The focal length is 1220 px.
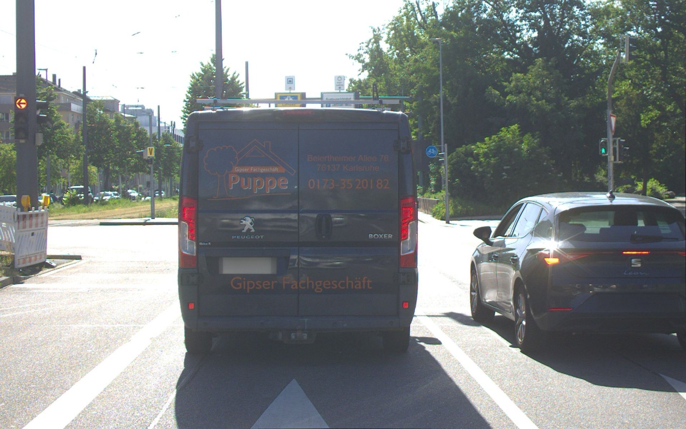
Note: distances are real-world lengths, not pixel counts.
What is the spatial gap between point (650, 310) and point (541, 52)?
60.2 m

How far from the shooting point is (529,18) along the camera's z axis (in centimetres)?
7471

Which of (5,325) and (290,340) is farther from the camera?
(5,325)

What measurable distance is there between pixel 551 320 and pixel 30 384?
14.3 feet

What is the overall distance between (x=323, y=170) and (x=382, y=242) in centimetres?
77

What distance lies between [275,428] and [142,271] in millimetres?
14563

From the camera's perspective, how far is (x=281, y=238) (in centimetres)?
1018

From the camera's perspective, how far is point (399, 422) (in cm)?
804

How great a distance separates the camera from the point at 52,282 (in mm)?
19856

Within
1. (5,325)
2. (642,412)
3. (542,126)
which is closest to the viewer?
(642,412)

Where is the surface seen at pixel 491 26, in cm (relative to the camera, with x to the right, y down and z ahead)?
(910, -1098, 7384)

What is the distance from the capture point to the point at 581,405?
854cm

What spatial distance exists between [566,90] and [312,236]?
52.8m

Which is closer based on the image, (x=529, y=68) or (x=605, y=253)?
(x=605, y=253)

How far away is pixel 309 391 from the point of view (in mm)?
9145

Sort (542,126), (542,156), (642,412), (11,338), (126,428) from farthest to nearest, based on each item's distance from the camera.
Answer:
(542,126)
(542,156)
(11,338)
(642,412)
(126,428)

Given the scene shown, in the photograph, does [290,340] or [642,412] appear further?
[290,340]

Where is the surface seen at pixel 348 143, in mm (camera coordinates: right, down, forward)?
(64, -547, 10192)

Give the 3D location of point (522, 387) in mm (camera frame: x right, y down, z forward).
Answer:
(1387, 1344, 9339)

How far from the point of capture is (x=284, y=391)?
9094 millimetres

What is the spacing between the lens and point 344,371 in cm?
1011

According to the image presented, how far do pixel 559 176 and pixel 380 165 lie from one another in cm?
4905

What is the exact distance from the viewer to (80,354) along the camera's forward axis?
11.0m
